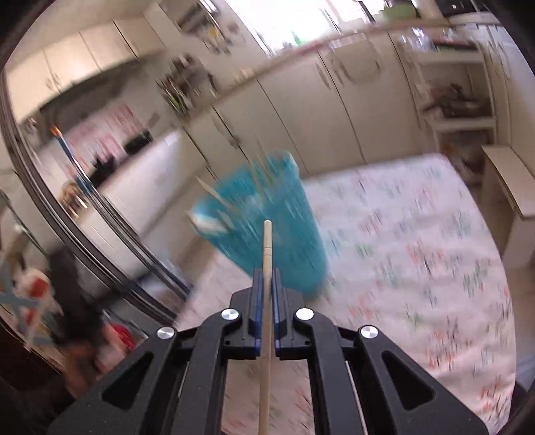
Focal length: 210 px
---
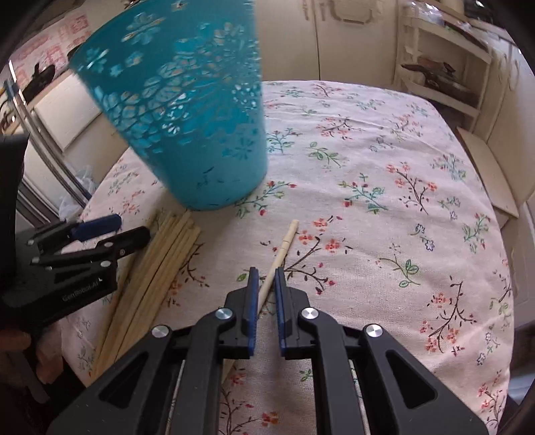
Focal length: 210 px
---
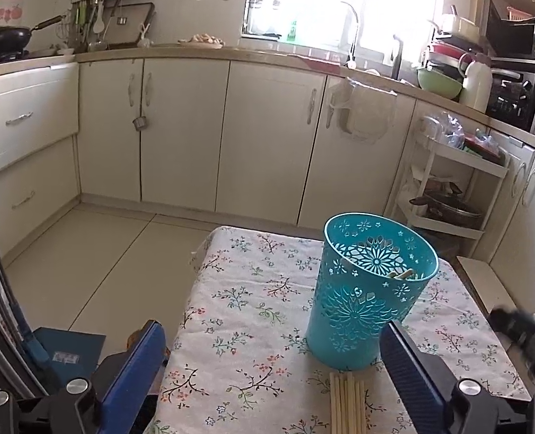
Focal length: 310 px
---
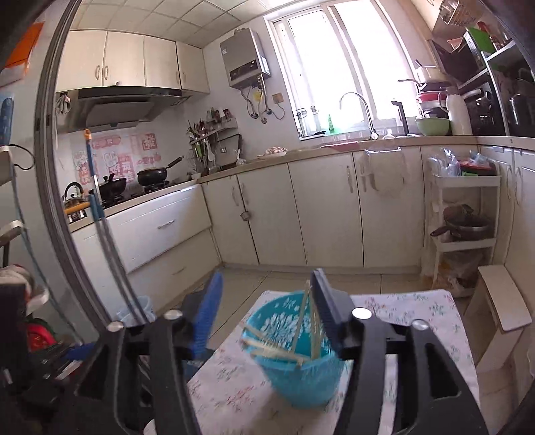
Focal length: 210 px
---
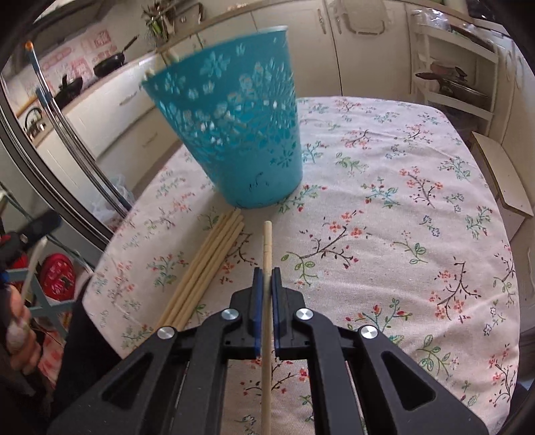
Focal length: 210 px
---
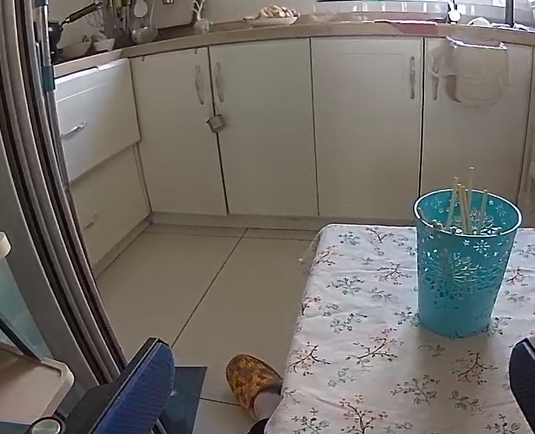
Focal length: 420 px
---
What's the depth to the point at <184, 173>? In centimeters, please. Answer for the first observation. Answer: 134.6 cm
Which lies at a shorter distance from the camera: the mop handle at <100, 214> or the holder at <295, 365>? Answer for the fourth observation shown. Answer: the holder
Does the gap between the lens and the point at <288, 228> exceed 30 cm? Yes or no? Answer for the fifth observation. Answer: no
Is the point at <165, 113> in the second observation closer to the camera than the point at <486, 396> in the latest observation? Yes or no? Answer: yes
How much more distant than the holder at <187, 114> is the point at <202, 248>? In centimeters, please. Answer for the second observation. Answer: 5.8 cm
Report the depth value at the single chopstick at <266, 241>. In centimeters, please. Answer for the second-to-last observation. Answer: 14.3 cm
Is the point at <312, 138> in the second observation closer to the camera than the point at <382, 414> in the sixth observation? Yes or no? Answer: yes
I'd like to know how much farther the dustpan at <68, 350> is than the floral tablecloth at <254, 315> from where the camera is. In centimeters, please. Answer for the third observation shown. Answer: 27.9 cm
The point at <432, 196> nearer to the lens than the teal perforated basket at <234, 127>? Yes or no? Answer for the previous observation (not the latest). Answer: no
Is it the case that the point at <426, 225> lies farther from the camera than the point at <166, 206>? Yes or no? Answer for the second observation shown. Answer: no
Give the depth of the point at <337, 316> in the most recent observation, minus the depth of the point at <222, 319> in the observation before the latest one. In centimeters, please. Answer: 46.8 cm
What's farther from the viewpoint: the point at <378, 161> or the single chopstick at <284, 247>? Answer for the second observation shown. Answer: the point at <378, 161>
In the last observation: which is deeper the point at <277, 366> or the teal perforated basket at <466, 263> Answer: the point at <277, 366>
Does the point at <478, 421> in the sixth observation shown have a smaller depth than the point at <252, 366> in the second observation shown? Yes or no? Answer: no
